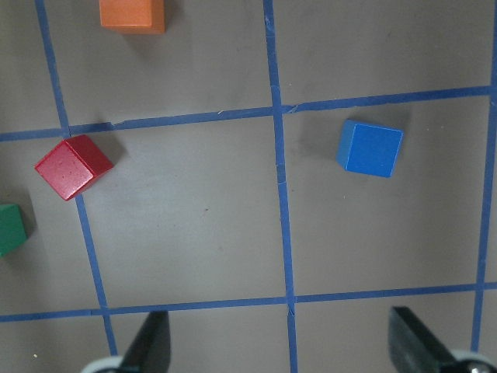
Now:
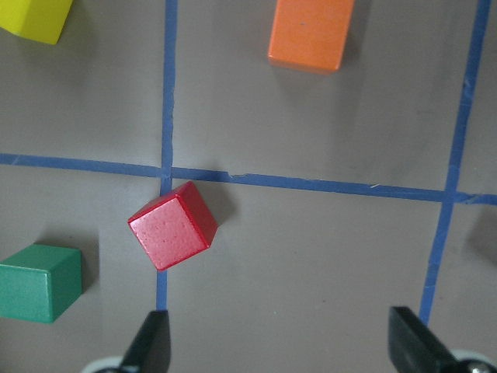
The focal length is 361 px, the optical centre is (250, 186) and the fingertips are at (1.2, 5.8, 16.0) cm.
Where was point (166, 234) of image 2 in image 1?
[63, 171]
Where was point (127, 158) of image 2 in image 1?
[35, 125]
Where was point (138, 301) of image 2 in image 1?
[69, 235]
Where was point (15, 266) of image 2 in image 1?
out of view
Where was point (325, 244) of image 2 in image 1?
[196, 164]
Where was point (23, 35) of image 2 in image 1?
out of view
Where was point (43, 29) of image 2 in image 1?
out of view
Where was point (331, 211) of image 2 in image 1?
[193, 138]
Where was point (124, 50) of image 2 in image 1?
[13, 42]
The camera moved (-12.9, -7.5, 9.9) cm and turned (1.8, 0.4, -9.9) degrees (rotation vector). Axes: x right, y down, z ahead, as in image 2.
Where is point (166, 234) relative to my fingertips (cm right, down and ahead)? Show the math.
Same point in image 1: (63, 171)
Lens distortion: small
Corrected for the turn = (63, 171) rotated by (-1.8, -0.4, 9.9) degrees = (65, 150)
Shift in x = 65 - 166 = -101 px
Pixels from centre = 65 - 250 = -185 px
Depth = (focal length * move right - pixels from centre * move ahead) / shift = (361 * (-12.9) - (-185) * 9.9) / (-101) = (-4656.9 - (-1831.5)) / (-101) = -2825.4 / (-101) = 28.0 cm
Right of the camera = (x - centre x) * depth / focal length = (166 - 250) * 28.0 / 361 = -6.5 cm
Down from the camera = (y - centre y) * depth / focal length = (234 - 186) * 28.0 / 361 = 3.7 cm
Offset = (right, down, depth) - fingertips = (-6.5, 3.7, 28.0) - (1.2, 5.8, 16.0) = (-7.7, -2.1, 12.0) cm
Would the fingertips close on that exact spot? no
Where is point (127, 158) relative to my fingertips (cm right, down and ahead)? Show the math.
Same point in image 1: (35, 125)
Lens distortion: small
Corrected for the turn = (35, 125) rotated by (-1.8, -0.4, 9.9) degrees = (46, 100)
Shift in x = 46 - 127 = -81 px
Pixels from centre = 46 - 250 = -204 px
Depth = (focal length * move right - pixels from centre * move ahead) / shift = (361 * (-12.9) - (-204) * 9.9) / (-81) = (-4656.9 - (-2019.6)) / (-81) = -2637.3 / (-81) = 32.6 cm
Right of the camera = (x - centre x) * depth / focal length = (127 - 250) * 32.6 / 361 = -11.1 cm
Down from the camera = (y - centre y) * depth / focal length = (158 - 186) * 32.6 / 361 = -2.5 cm
Offset = (right, down, depth) - fingertips = (-11.1, -2.5, 32.6) - (1.2, 5.8, 16.0) = (-12.3, -8.3, 16.6) cm
Would the fingertips close on that exact spot? no
